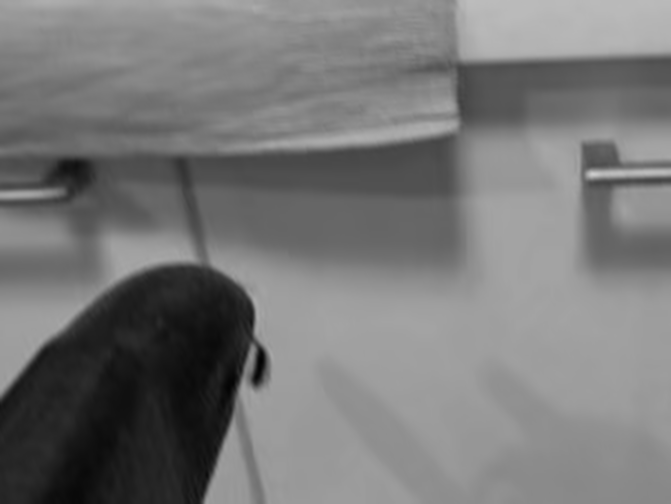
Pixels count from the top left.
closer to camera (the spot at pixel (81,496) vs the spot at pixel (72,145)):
the spot at pixel (81,496)
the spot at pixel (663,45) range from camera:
13 in
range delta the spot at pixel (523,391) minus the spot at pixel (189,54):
4 in
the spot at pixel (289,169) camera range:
16 in
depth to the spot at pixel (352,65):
14 in
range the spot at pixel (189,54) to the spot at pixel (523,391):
9 in
